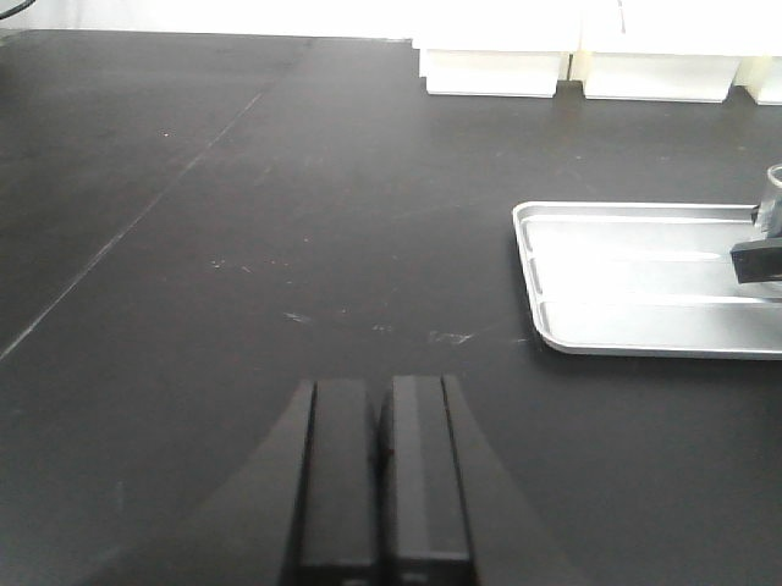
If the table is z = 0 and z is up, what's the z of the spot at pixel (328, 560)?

Its height is 5.5 in.

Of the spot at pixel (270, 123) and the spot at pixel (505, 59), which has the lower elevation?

It's the spot at pixel (270, 123).

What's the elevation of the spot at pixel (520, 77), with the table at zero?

It's 0.9 in up.

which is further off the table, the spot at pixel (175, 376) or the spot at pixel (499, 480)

The spot at pixel (499, 480) is higher.

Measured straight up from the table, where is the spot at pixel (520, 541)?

Its height is 5.6 in.

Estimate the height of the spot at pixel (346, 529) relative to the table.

It's 5.5 in up.

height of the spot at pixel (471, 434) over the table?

It's 5.3 in up.

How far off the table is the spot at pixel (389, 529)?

It's 5.5 in up.

